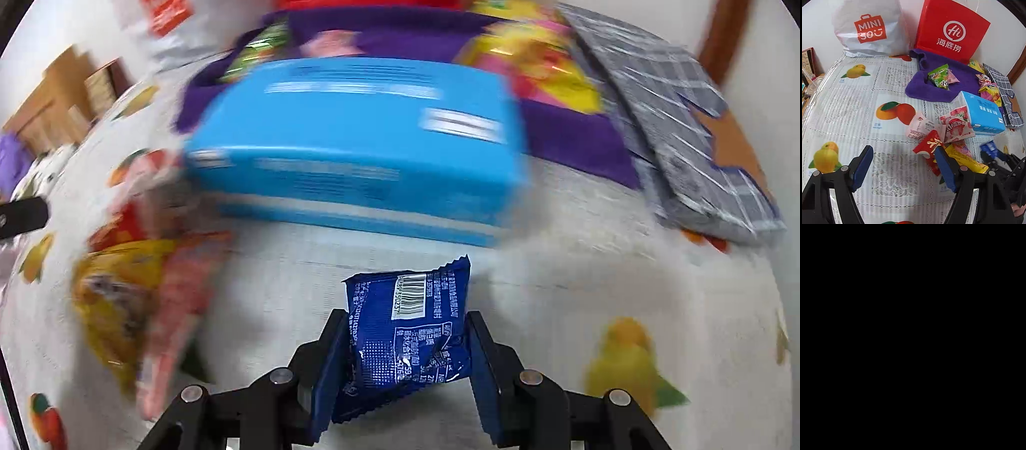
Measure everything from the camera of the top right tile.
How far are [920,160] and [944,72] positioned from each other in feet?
0.71

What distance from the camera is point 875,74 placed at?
264 millimetres

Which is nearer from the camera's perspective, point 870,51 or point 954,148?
point 954,148

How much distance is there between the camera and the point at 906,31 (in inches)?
11.10

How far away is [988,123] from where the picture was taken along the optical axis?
0.19m

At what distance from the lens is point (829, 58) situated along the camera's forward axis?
1.314 feet

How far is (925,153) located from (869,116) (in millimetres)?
128

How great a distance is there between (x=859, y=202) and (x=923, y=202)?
0.11 m

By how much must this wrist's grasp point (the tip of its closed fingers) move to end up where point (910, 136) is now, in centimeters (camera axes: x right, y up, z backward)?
(0.6, -0.1, -6.5)

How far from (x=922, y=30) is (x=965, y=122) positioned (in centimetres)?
31.8

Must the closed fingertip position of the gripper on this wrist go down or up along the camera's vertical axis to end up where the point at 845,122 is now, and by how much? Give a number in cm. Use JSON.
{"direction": "up", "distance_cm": 2.6}

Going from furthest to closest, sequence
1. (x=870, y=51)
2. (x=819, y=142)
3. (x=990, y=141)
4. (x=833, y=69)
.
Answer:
1. (x=870, y=51)
2. (x=833, y=69)
3. (x=990, y=141)
4. (x=819, y=142)

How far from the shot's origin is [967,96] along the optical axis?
8.45 inches

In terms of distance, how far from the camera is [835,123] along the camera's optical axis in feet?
0.55

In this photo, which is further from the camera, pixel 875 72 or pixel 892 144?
pixel 875 72

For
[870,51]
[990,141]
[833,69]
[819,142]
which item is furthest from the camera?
[870,51]

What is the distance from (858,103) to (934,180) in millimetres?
214

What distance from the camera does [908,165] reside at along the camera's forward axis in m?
0.16

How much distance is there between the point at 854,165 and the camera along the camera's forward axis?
6.8cm

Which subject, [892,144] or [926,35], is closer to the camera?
[892,144]

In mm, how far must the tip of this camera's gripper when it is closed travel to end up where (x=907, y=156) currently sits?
57

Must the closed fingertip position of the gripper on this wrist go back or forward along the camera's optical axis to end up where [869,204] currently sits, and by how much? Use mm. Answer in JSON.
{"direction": "back", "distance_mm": 18}

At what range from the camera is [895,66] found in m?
0.30

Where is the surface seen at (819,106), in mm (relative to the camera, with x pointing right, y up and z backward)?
(-221, 19, -175)

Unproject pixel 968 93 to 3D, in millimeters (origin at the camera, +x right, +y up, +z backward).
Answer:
(129, 44, -222)

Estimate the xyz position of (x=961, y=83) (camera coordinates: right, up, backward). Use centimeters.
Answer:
(16.9, 10.5, -34.2)

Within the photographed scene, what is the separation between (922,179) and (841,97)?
0.788 ft
